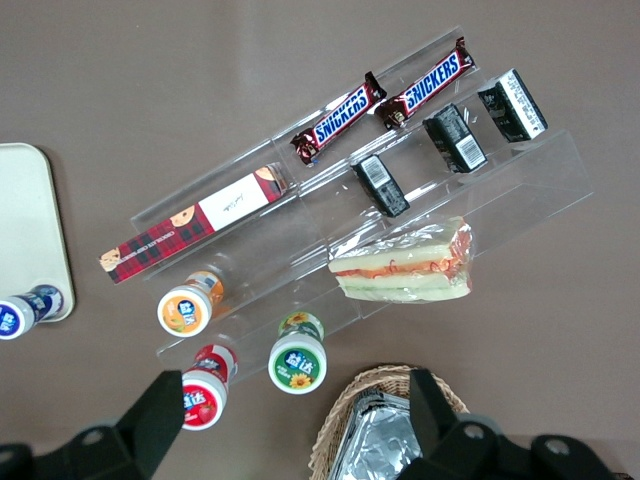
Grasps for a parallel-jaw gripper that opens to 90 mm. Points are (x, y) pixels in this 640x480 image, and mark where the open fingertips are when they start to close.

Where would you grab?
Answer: [[358, 198], [397, 172]]

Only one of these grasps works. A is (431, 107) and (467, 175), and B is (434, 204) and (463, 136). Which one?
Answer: A

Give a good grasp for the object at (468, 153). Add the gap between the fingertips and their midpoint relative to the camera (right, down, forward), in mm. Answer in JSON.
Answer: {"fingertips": [[443, 103], [459, 179]], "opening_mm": 87, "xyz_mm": [144, -112, 434]}

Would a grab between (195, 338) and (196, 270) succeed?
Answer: Yes

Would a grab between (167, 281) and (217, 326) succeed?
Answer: Yes

